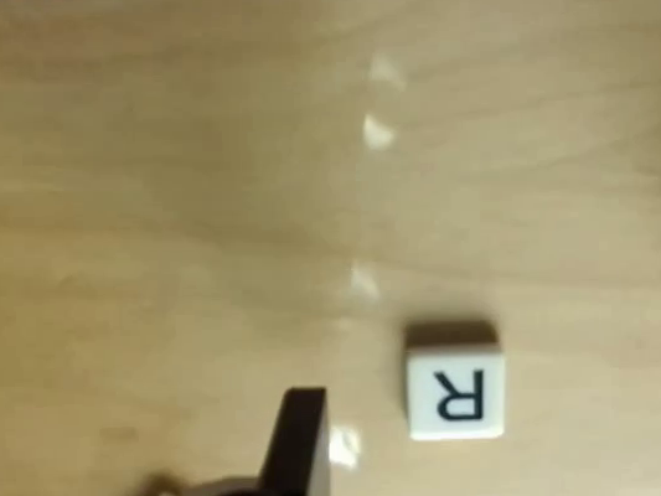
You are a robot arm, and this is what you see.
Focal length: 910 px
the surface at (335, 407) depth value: 17 centimetres.
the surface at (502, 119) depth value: 15 centimetres.
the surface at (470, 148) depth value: 16 centimetres.
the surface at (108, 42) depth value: 15 centimetres.
